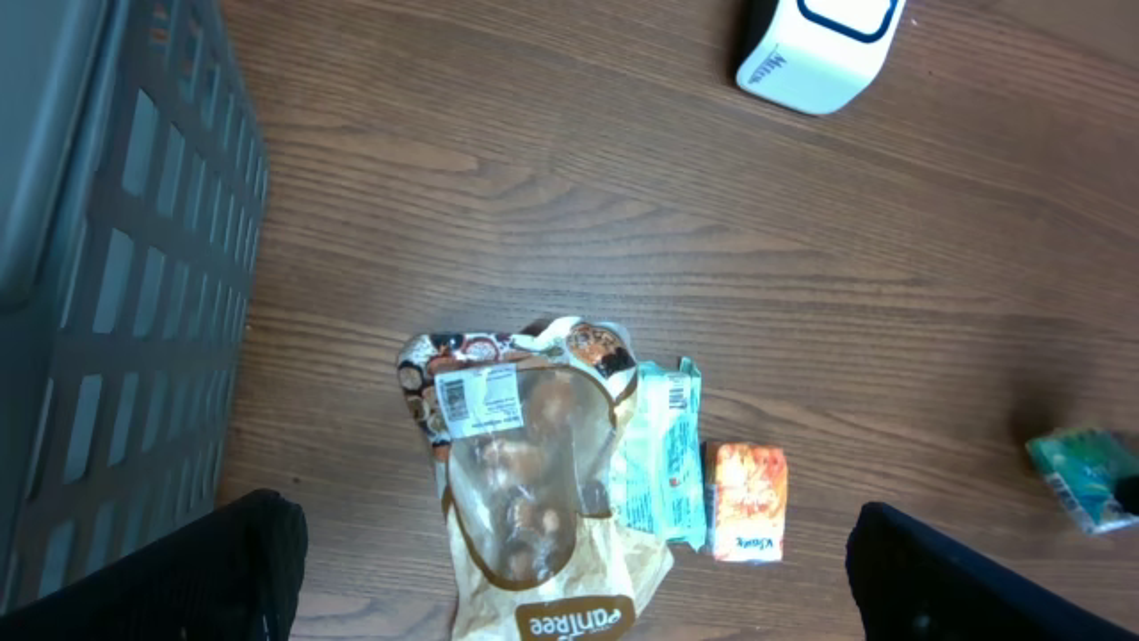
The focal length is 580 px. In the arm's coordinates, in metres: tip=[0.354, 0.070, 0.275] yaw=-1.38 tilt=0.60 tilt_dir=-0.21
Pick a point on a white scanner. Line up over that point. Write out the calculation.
White scanner: pixel (815, 47)
Going straight down, the gripper lands at: (457, 417)
Offset right in the picture ≈ 0.225 m
Offset up in the picture ≈ 0.244 m
Picture right, in the arm's axes = (cos(yaw), sin(yaw)) = (cos(-1.38), sin(-1.38)) = (0.190, -0.982)
Picture up, in the arm's axes = (-sin(yaw), cos(yaw)) = (0.982, 0.190)
Move = offset right × picture right + offset up × picture up = 0.225 × (0.190, -0.982) + 0.244 × (0.982, 0.190) = (0.282, -0.175) m
New position = tip + move = (0.354, 0.070) + (0.282, -0.175) = (0.636, -0.105) m
Length of the move = √(0.282² + (-0.175)²) = 0.332 m
Already lined up (within 0.02 m)? 0.332 ≥ 0.02, so no
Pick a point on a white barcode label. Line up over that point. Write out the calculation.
White barcode label: pixel (476, 392)
Going straight down, the gripper lands at: (457, 417)
Offset right in the picture ≈ 0.010 m
Offset up in the picture ≈ 0.014 m
Picture right, in the arm's axes = (cos(yaw), sin(yaw)) = (cos(-1.38), sin(-1.38)) = (0.190, -0.982)
Picture up, in the arm's axes = (-sin(yaw), cos(yaw)) = (0.982, 0.190)
Move = offset right × picture right + offset up × picture up = 0.010 × (0.190, -0.982) + 0.014 × (0.982, 0.190) = (0.016, -0.007) m
New position = tip + move = (0.354, 0.070) + (0.016, -0.007) = (0.370, 0.063) m
Length of the move = √(0.016² + (-0.007)²) = 0.017 m
Already lined up (within 0.02 m)? 0.017 < 0.02, so yes
